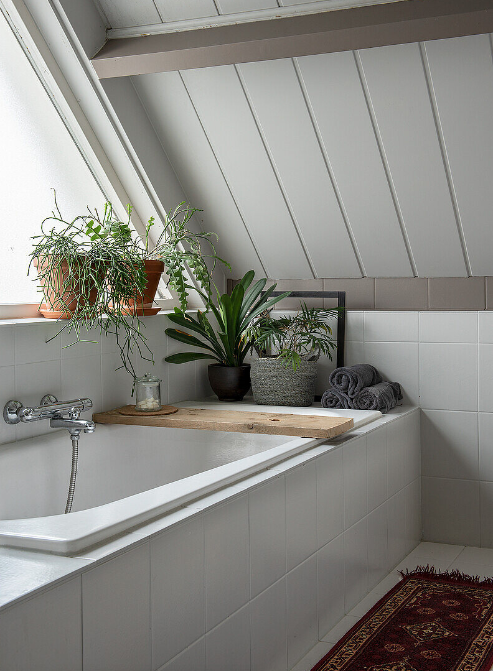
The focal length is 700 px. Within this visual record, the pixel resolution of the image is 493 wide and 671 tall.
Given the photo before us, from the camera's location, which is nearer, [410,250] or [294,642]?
[294,642]

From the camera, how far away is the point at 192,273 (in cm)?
310

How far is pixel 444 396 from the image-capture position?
2906 mm

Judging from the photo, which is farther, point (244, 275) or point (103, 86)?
point (244, 275)

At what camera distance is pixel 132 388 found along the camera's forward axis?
268cm

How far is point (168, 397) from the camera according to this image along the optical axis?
9.47ft

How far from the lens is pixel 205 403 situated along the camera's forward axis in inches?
116

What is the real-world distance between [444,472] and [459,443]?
140mm

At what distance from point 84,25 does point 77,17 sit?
0.04m

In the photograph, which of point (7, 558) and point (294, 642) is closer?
point (7, 558)

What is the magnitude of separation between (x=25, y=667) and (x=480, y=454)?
2208 mm

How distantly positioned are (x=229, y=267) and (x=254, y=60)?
90 cm

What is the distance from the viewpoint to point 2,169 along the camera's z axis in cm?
241

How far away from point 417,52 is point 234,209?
1.03 m

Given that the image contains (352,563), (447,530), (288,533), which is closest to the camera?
(288,533)

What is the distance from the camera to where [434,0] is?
80.6 inches

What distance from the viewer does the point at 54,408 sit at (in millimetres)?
2180

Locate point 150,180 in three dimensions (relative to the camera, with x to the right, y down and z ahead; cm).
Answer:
(-39, -63, 284)

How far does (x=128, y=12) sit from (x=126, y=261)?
35.0 inches

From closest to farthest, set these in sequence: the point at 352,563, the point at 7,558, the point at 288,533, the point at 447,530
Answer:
the point at 7,558 → the point at 288,533 → the point at 352,563 → the point at 447,530

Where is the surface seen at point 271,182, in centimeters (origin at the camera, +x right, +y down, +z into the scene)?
(10, -63, 288)

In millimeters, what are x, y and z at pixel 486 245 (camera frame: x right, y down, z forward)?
(956, -357, 2792)

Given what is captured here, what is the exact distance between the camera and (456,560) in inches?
107
